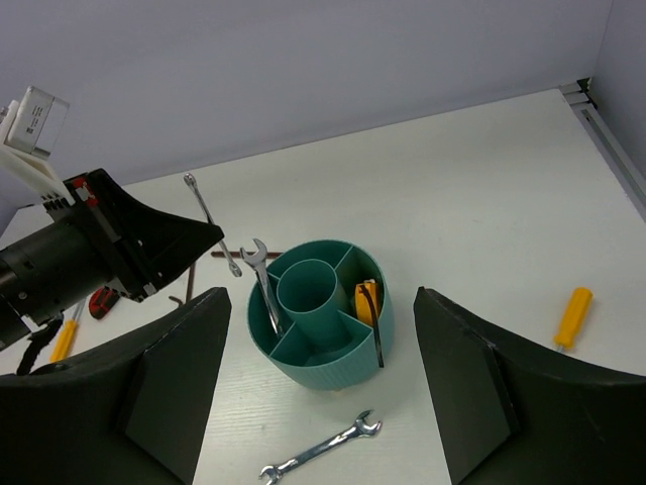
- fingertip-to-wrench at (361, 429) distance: 30.5 cm.
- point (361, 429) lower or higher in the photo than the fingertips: Lower.
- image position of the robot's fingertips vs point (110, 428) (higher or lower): Higher.
